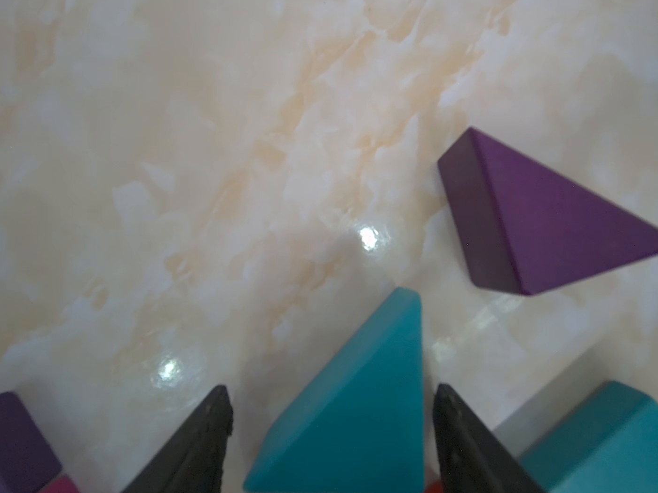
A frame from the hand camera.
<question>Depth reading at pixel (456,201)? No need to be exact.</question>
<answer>Roughly 10 centimeters.</answer>
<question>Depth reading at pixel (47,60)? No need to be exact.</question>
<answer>Roughly 11 centimeters.</answer>
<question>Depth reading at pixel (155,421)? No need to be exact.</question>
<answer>Roughly 11 centimeters.</answer>
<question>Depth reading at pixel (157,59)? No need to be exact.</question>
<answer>Roughly 11 centimeters.</answer>
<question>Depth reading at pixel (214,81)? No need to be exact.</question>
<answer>Roughly 11 centimeters.</answer>
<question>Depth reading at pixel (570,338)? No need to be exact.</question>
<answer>Roughly 10 centimeters.</answer>
